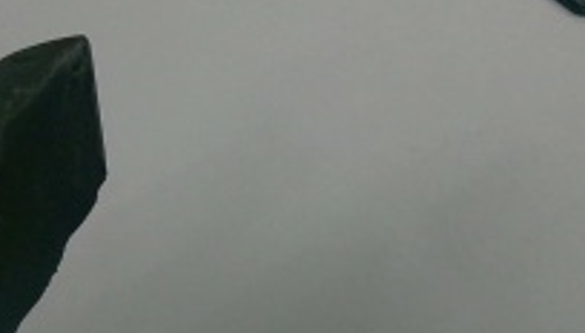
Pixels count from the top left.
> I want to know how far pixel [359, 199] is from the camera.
approx. 17.1 centimeters
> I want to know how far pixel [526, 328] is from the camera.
approx. 14.9 centimeters
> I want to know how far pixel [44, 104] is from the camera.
approx. 8.3 centimeters
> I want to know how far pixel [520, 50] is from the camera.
approx. 19.6 centimeters
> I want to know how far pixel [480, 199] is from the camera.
approx. 16.8 centimeters
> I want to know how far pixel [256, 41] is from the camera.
approx. 20.7 centimeters
